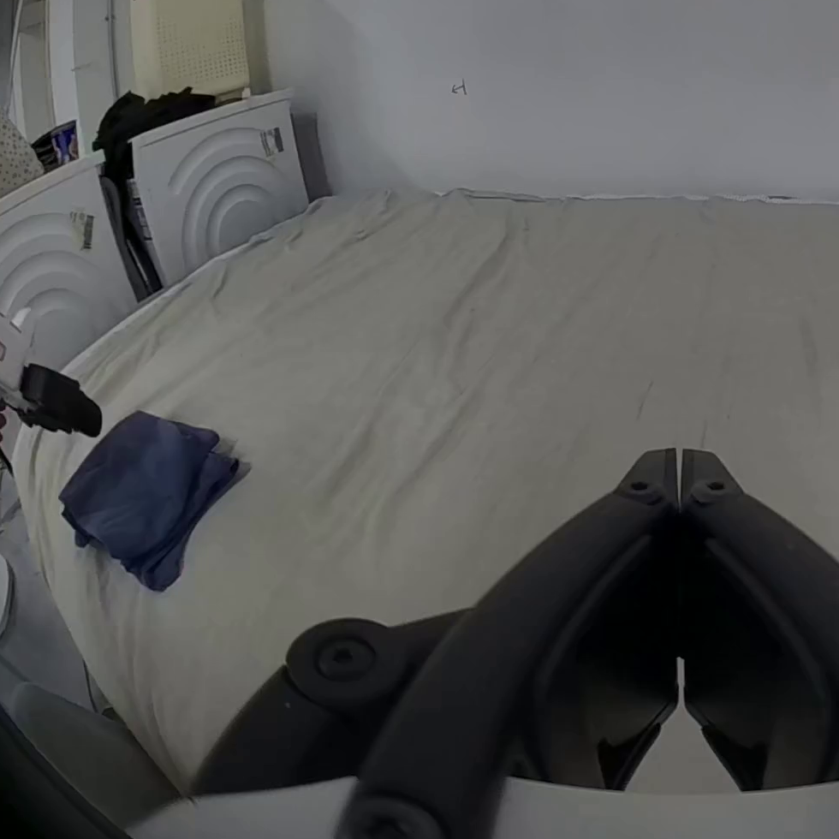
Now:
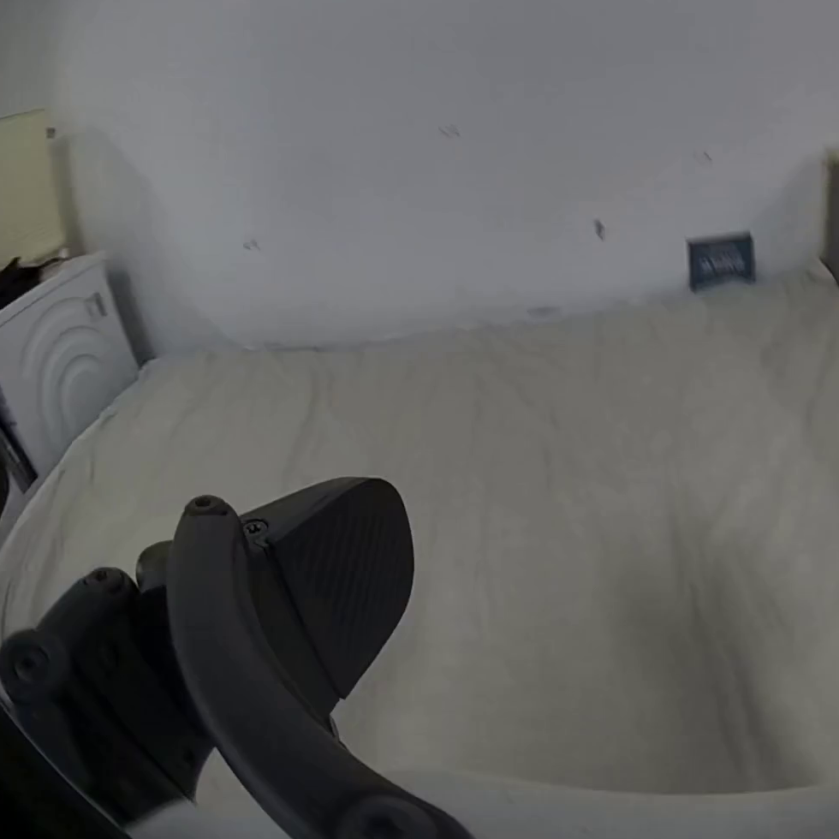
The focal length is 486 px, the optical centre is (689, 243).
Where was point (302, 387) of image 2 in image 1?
[494, 227]
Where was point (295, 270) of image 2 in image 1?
[507, 116]
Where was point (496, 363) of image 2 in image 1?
[733, 232]
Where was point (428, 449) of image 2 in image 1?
[645, 303]
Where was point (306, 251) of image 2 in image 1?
[522, 97]
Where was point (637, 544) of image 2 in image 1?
out of view
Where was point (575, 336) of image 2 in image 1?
[827, 222]
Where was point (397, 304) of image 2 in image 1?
[617, 165]
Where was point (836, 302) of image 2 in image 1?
out of view
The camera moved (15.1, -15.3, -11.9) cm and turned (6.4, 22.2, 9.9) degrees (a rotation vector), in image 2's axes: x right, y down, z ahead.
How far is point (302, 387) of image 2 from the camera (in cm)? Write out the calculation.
Same point in image 1: (494, 227)
Lens distortion: too large to triangulate
Estimated depth ≈ 77.1 cm
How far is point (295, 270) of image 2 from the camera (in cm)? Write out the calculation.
Same point in image 1: (507, 116)
Lens distortion: too large to triangulate
Estimated depth ≈ 100.4 cm
